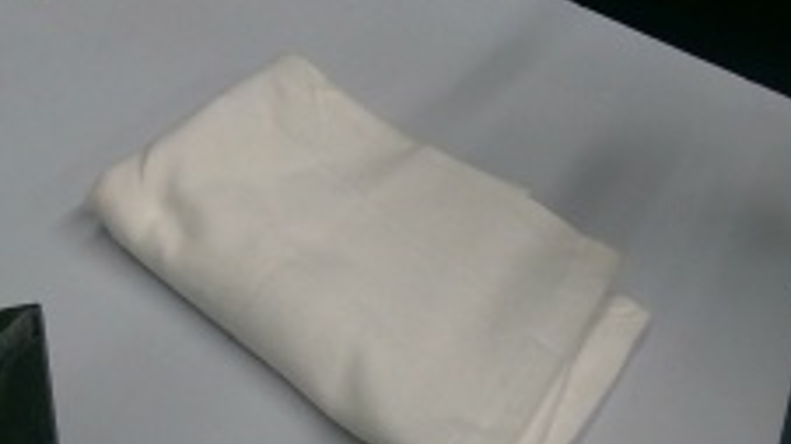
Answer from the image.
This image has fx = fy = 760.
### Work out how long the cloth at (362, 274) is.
18.6 centimetres

